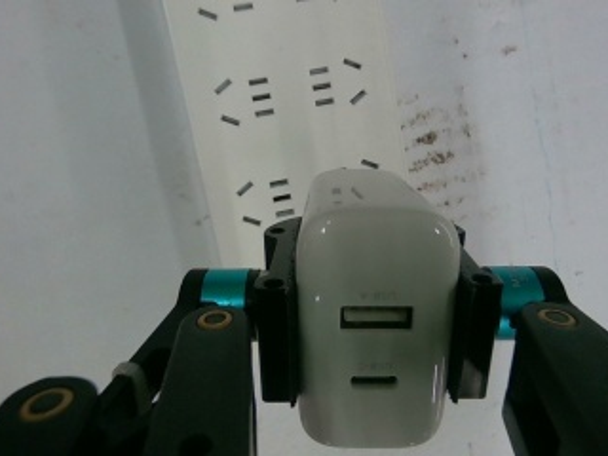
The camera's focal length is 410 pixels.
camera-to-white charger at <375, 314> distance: 7.7 cm.
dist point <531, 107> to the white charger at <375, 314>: 18.1 cm.
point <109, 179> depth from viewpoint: 19.6 cm.
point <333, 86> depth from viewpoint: 17.0 cm.
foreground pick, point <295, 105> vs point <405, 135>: Point <295, 105>.
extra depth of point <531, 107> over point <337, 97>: 3.5 cm.
